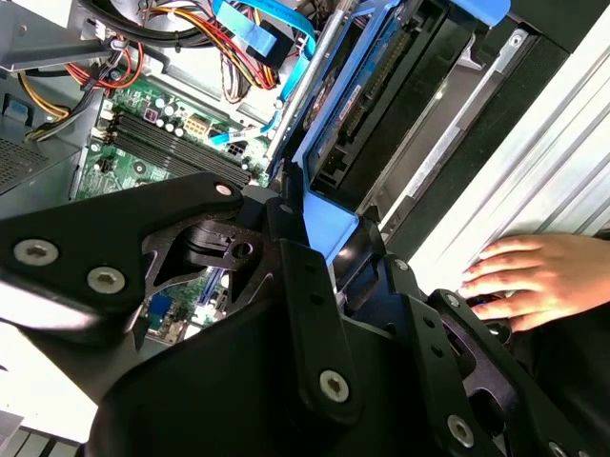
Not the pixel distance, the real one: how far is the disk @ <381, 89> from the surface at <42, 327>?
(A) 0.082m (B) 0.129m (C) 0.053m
B
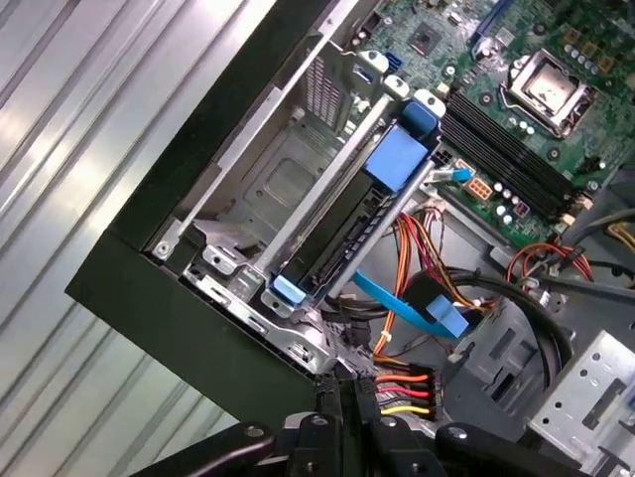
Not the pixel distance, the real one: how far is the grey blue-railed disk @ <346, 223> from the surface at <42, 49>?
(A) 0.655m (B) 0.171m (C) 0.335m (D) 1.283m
C
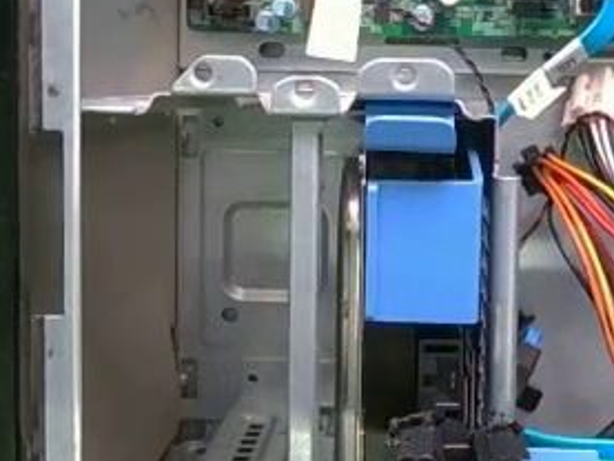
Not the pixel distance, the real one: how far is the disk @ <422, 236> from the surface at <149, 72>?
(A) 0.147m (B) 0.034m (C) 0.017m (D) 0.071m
A
